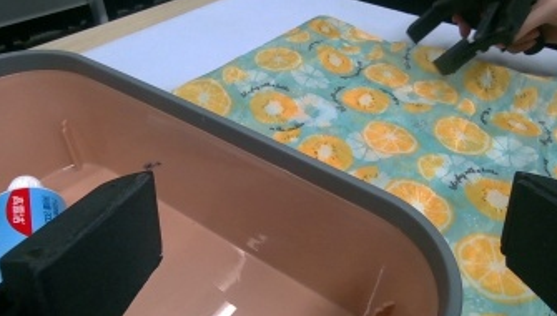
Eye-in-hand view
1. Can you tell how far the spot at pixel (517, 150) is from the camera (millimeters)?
312 mm.
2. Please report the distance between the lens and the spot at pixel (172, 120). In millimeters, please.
202 mm.
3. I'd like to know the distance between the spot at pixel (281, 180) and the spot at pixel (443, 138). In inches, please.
8.3 in.
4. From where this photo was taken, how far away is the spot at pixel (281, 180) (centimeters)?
17.6 cm.
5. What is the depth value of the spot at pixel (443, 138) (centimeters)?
32.1 cm.
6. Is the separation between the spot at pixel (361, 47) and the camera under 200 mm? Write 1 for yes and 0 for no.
0
